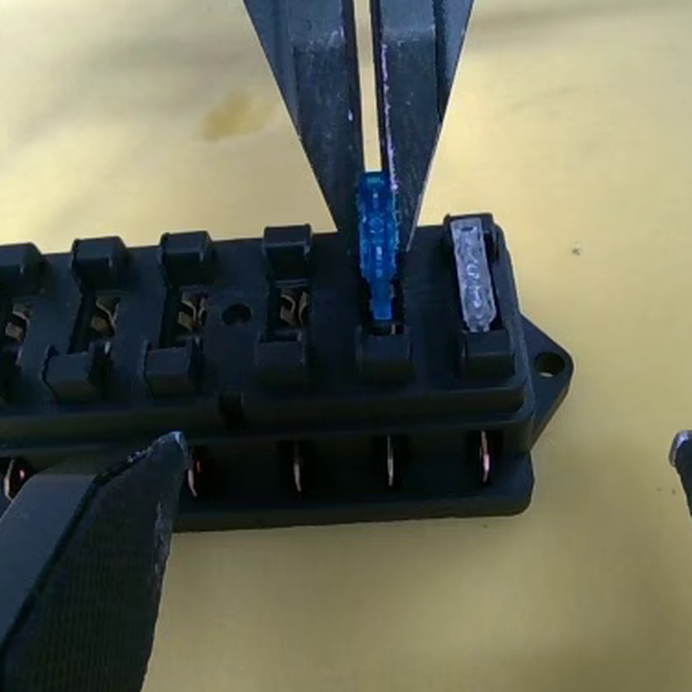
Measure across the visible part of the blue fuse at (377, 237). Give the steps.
Actual size: about 2.0 cm
Edge pixels: (375, 172), (380, 322)
Size in pixels = sqrt((380 - 375)^2 + (322 - 172)^2) = 150 px
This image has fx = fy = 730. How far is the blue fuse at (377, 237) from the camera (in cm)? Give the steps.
Distance = focal length * actual size / size in pixels = 730 * 2.0 / 150 = 9.7 cm
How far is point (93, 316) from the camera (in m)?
0.113
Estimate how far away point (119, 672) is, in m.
0.079
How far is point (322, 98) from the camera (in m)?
0.093
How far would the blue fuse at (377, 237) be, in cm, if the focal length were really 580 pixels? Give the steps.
Distance = focal length * actual size / size in pixels = 580 * 2.0 / 150 = 7.7 cm
